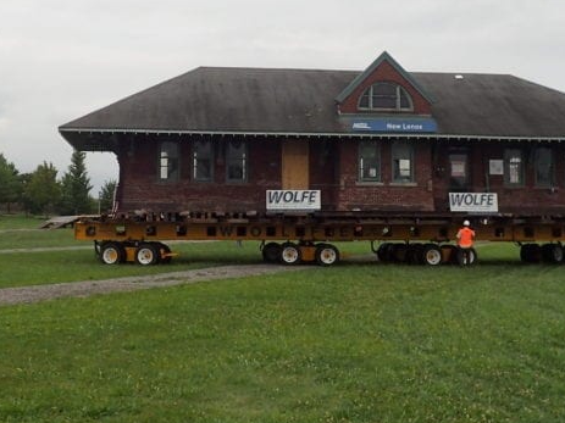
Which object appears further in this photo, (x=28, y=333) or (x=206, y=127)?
(x=206, y=127)

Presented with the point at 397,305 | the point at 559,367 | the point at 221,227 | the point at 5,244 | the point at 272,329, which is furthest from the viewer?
the point at 5,244

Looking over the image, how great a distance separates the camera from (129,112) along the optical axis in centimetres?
2920

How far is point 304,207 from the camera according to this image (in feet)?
96.1

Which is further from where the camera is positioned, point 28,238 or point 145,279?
point 28,238

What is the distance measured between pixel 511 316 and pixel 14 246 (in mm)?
30130

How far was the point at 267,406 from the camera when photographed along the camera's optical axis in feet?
26.9

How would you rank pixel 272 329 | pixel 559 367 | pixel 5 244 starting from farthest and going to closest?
pixel 5 244
pixel 272 329
pixel 559 367

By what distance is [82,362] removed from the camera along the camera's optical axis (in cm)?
1003

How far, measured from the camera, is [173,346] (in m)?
11.1

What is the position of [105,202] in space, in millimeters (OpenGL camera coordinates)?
(-15035, 739, -62423)

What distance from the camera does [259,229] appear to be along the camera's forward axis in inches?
1098

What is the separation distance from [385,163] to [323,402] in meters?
22.6

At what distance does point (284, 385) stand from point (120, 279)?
1295 cm

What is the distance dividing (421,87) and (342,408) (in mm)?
25322

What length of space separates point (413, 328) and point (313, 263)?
1549 cm

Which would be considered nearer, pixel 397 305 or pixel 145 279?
pixel 397 305

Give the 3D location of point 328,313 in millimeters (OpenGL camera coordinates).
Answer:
(881, -1965, -14564)

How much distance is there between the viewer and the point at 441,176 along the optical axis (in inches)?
1241

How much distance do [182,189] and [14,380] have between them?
20634 millimetres

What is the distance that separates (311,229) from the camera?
92.5 feet

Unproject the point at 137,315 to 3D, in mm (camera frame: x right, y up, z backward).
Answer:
(-2707, -1918, -13836)

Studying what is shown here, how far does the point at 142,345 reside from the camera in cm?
1113
